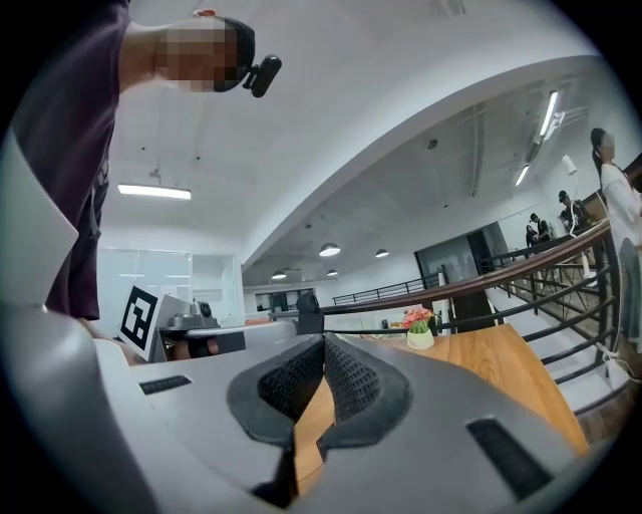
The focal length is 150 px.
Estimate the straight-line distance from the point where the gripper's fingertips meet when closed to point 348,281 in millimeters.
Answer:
7678

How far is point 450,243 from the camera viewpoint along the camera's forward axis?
15.732ft

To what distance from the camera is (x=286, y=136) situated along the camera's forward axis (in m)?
2.29

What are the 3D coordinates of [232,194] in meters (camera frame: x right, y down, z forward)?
(-2.221, -1.540, 3.281)

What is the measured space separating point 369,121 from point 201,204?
4.04 metres

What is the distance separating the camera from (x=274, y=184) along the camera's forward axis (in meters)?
2.53

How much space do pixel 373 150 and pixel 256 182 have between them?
295.8 cm

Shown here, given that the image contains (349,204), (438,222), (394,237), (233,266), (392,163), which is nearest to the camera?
(392,163)

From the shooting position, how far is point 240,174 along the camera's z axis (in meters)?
2.86

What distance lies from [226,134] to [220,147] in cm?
30.8

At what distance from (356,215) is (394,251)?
8.009ft

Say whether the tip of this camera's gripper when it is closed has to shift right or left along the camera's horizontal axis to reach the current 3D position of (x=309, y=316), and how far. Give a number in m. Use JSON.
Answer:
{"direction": "left", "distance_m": 0.099}

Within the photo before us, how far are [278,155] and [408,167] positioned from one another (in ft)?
9.32

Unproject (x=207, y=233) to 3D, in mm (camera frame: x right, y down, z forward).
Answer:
(-2838, -569, 3204)

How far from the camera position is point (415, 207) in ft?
14.73

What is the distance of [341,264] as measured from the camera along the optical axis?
744.5 cm

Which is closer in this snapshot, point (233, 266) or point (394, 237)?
point (233, 266)

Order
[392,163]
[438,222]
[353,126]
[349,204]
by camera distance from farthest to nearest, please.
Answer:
[438,222] → [349,204] → [392,163] → [353,126]

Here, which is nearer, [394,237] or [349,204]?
[349,204]

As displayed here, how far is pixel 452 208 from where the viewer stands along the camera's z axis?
4239mm

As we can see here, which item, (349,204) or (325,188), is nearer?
(325,188)

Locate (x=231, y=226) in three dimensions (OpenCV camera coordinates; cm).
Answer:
(-238.7, -79.1, 360.4)

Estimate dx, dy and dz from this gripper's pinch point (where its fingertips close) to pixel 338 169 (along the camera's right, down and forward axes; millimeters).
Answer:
(169, -908, 1254)

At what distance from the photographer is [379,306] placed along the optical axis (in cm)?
109.4

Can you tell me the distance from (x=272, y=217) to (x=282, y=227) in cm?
34.1

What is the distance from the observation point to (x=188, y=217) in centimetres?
300.2

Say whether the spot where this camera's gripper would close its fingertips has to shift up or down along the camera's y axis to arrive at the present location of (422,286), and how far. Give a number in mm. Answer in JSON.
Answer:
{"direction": "down", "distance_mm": 1205}
